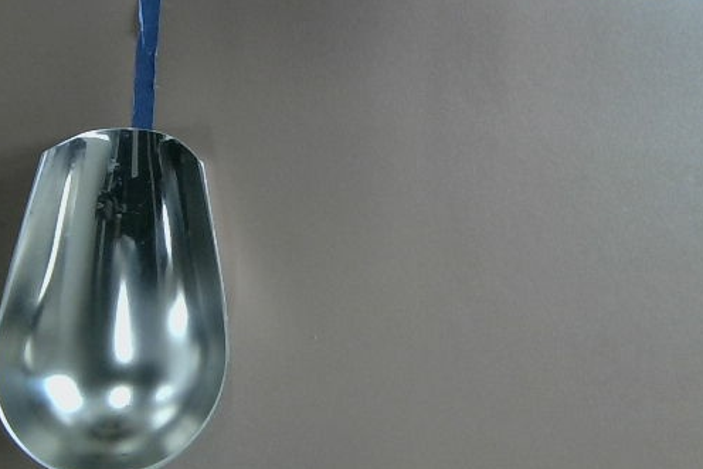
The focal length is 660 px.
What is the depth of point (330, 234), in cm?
31.9
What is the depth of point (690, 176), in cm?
33.0
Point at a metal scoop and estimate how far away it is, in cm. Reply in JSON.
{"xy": [109, 346], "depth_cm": 28.5}
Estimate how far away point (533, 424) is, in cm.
33.2
